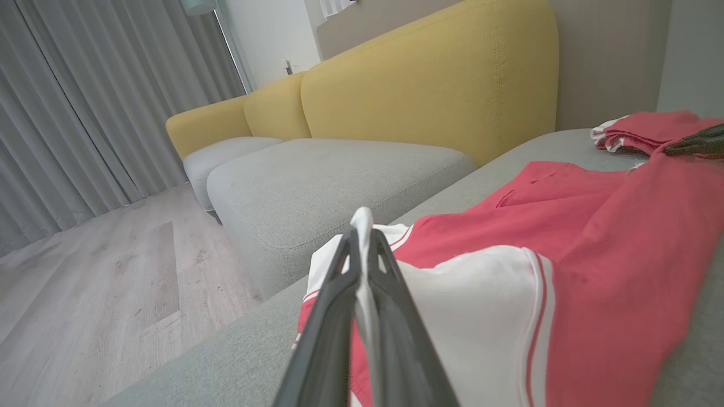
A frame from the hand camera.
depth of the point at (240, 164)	1.09 metres
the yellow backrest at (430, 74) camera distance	0.74 metres
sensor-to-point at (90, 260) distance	1.61 metres
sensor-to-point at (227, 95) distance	3.08 metres
